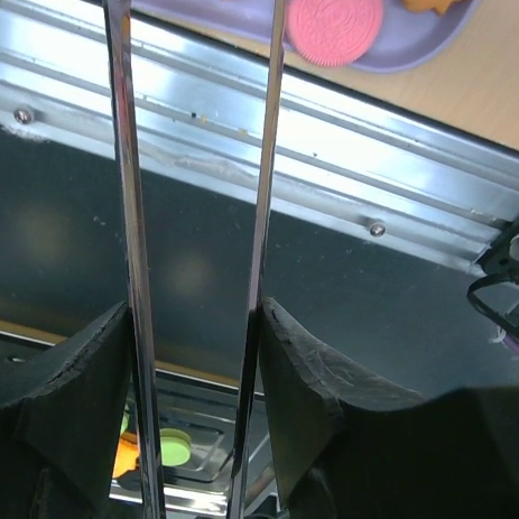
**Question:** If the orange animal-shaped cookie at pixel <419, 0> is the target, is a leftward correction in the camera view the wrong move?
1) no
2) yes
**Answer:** 2) yes

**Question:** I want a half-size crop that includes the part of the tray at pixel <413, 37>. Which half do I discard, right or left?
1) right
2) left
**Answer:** 2) left

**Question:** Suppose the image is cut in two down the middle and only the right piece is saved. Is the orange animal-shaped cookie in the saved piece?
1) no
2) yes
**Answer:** 2) yes

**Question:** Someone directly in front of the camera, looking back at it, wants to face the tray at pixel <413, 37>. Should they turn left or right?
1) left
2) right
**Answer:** 1) left

